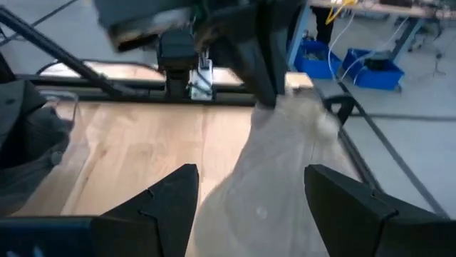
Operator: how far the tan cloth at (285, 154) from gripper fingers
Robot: 44 mm
